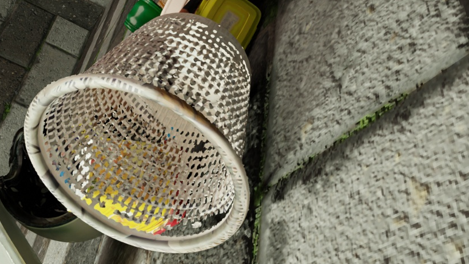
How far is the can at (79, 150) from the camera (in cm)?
73.6
